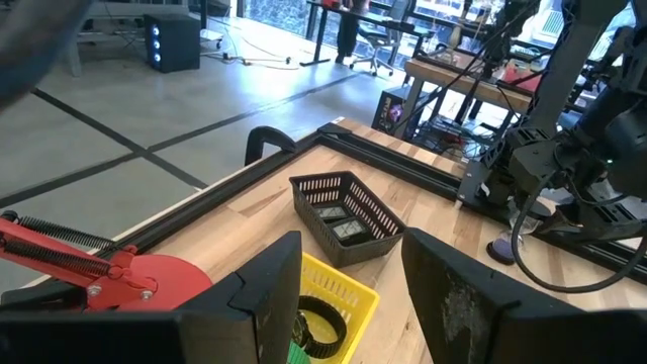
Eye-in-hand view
Question: Give me the range from the camera to the small gadget at 348,235.
Answer: Roughly 46 cm

Question: The surface at 18,112 — depth?
Answer: Roughly 215 cm

Question: From this vantage point, how far off is the surface at 233,220?
Answer: Roughly 46 cm

